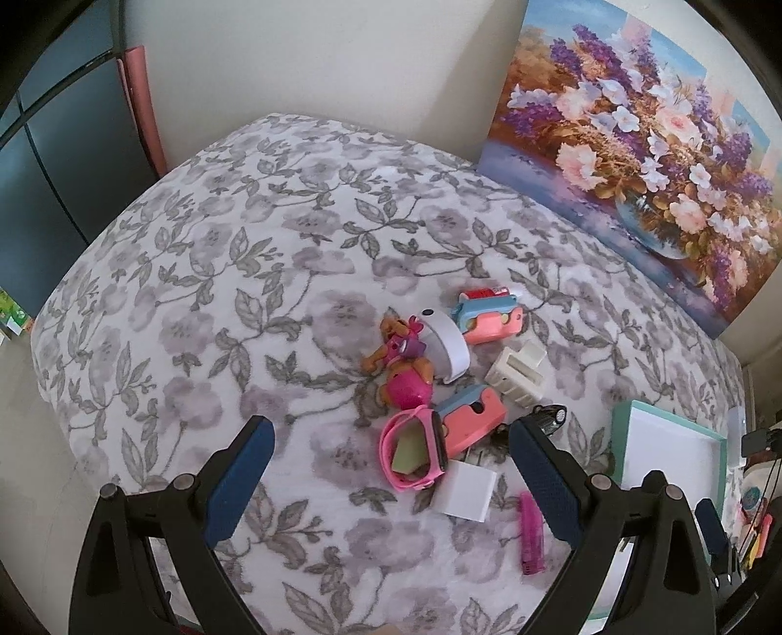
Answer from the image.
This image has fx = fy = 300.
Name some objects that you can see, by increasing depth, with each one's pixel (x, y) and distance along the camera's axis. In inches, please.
white power adapter: [465, 491]; 7.5 in
pink smartwatch: [431, 422]; 7.8 in
black toy car: [550, 418]; 8.6 in
white curved plastic object: [447, 349]; 8.9 in
white plastic block: [514, 374]; 9.2 in

